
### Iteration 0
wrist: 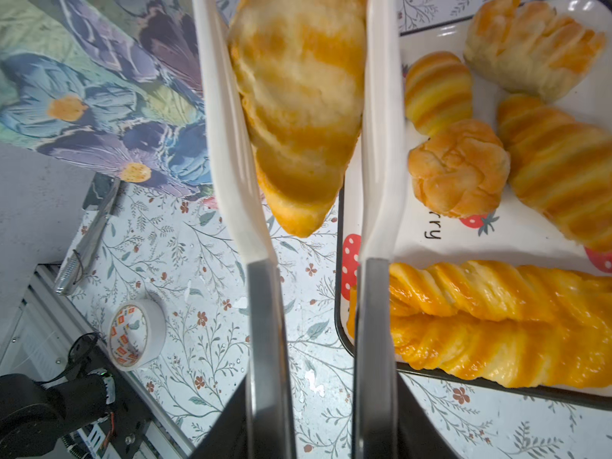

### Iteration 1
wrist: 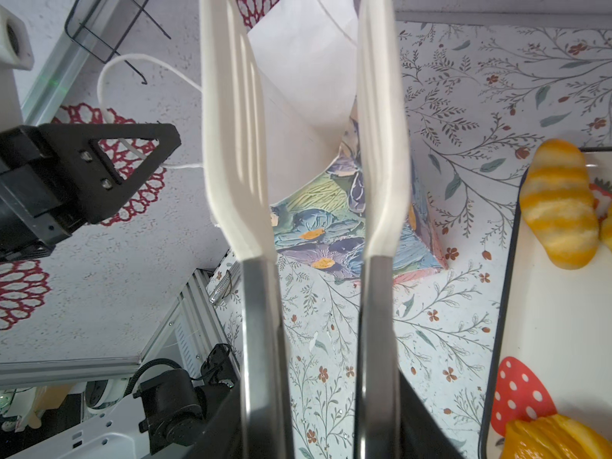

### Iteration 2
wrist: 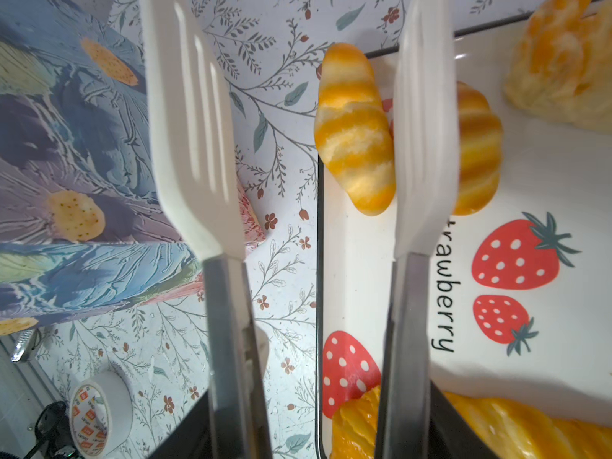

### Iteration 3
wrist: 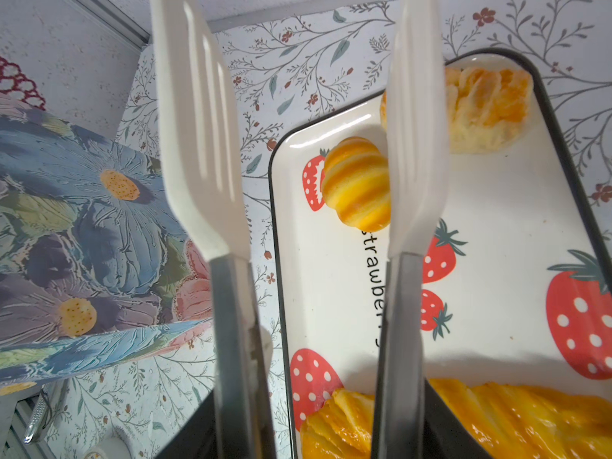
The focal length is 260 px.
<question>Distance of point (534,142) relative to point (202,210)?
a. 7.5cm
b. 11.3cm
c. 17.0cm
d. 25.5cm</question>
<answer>d</answer>
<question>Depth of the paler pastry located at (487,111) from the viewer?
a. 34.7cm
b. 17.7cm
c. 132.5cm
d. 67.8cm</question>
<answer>b</answer>
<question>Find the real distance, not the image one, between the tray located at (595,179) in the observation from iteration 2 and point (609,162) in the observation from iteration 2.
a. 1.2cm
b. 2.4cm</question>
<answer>a</answer>
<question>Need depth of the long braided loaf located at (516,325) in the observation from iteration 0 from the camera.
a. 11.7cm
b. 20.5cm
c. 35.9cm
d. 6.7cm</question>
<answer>b</answer>
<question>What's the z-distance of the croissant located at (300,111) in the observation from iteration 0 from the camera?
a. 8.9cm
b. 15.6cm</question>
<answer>a</answer>
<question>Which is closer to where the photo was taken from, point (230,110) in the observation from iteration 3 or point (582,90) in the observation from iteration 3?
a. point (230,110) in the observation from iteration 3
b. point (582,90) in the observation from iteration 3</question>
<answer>a</answer>
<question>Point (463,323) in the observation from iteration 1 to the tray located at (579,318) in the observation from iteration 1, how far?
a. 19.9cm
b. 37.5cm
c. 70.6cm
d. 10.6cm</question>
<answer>d</answer>
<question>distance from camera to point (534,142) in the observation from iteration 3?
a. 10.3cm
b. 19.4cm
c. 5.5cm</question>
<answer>b</answer>
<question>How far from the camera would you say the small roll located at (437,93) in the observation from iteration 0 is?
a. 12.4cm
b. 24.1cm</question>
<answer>b</answer>
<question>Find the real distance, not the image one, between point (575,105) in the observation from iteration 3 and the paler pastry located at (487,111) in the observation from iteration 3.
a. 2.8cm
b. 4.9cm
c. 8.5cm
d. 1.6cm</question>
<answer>c</answer>
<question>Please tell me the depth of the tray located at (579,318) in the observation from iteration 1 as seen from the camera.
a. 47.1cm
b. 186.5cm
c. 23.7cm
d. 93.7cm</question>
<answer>c</answer>
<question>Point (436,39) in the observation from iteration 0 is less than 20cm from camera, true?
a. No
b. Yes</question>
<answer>a</answer>
